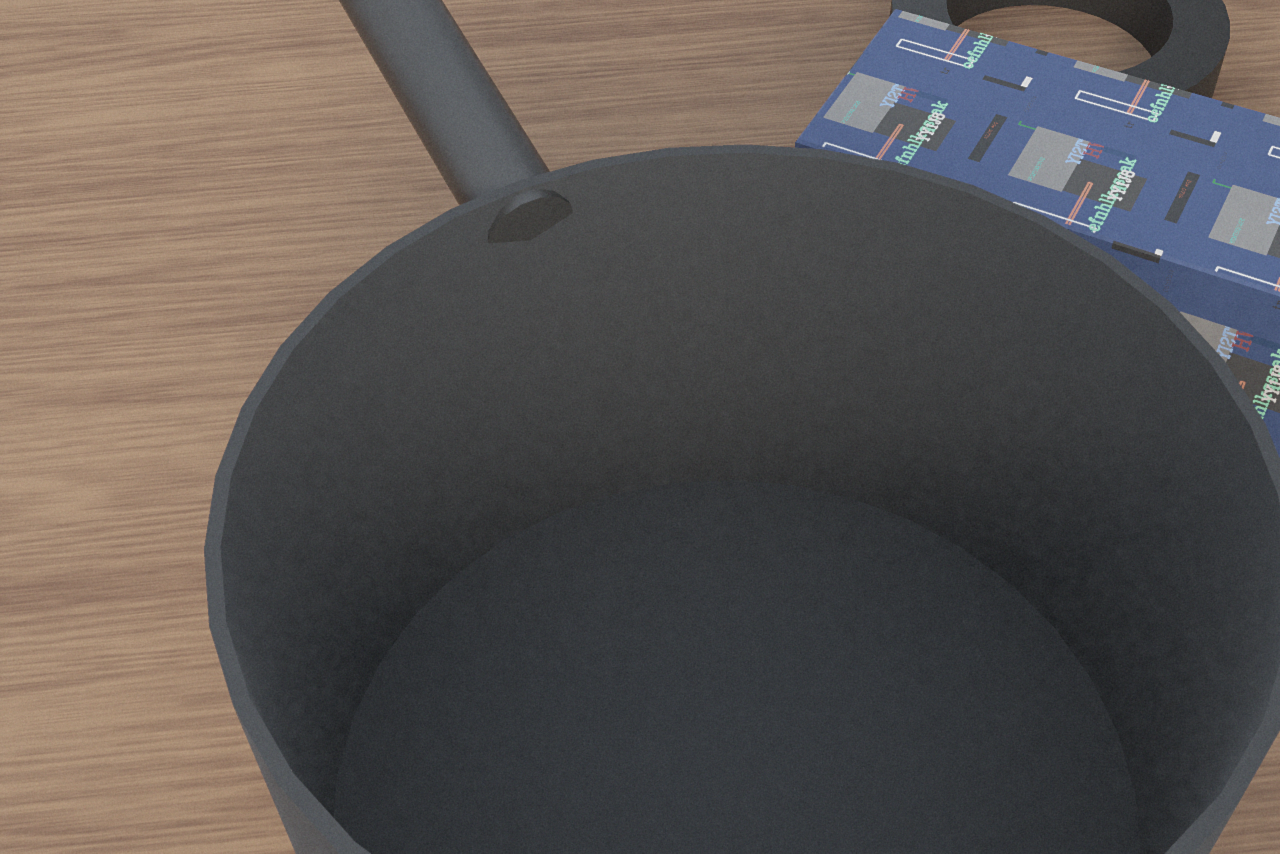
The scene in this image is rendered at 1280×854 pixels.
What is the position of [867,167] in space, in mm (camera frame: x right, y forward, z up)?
(51, 368, 58)

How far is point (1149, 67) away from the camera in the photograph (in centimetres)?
54.0

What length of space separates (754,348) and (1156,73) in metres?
0.209

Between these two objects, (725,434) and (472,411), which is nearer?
(472,411)

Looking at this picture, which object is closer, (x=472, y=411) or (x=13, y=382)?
(x=472, y=411)

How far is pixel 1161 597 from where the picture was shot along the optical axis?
1.191 ft

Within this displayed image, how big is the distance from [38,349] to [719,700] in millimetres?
237

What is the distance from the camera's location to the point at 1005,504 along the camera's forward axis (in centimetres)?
41.2

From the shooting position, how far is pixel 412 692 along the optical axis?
1.339ft

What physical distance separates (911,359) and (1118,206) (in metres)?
0.074

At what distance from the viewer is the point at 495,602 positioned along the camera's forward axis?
1.398 feet

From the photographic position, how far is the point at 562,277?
1.270 ft

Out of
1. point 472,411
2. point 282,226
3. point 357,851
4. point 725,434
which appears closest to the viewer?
point 357,851

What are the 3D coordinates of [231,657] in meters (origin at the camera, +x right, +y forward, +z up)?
(-0.070, 0.283, -0.039)

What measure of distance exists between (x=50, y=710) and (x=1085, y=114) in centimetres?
31.3

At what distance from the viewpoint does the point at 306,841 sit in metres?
0.277

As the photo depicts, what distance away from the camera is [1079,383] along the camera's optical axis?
369mm

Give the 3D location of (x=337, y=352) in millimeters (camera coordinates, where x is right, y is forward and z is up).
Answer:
(-64, 348, 16)

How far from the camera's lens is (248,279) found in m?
0.515

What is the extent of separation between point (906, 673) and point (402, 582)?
5.01 inches

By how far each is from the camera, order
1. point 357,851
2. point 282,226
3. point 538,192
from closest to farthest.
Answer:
1. point 357,851
2. point 538,192
3. point 282,226

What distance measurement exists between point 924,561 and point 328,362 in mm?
171

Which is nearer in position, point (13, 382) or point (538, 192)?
point (538, 192)
